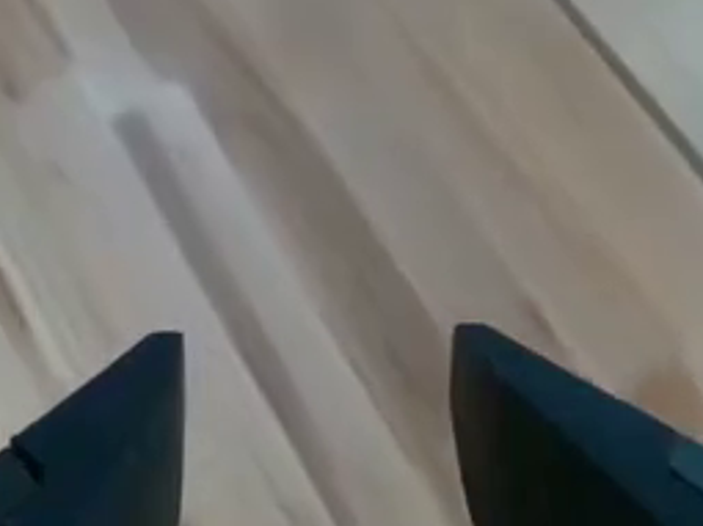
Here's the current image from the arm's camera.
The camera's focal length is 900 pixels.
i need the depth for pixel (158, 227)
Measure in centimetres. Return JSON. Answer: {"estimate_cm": 45.4}
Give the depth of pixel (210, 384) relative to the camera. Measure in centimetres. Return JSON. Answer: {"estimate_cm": 43.7}
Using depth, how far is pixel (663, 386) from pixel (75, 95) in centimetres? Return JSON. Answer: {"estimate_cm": 32.6}
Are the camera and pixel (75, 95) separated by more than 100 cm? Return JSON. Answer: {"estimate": false}
